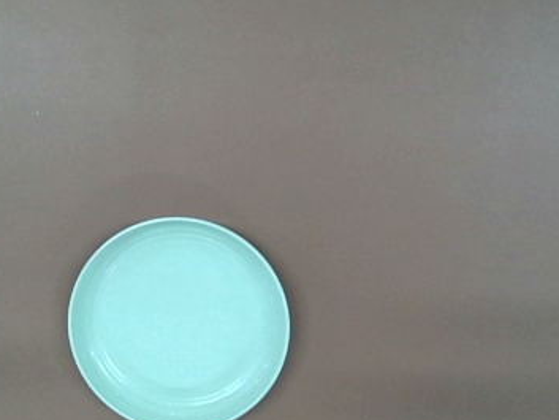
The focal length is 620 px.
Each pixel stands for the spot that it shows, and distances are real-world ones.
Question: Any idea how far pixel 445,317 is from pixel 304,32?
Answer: 28.3 cm

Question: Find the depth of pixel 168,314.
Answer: 55.6 cm

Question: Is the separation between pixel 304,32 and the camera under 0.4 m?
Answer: Nope

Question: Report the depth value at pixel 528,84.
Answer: 54.8 cm

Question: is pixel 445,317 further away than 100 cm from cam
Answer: Nope

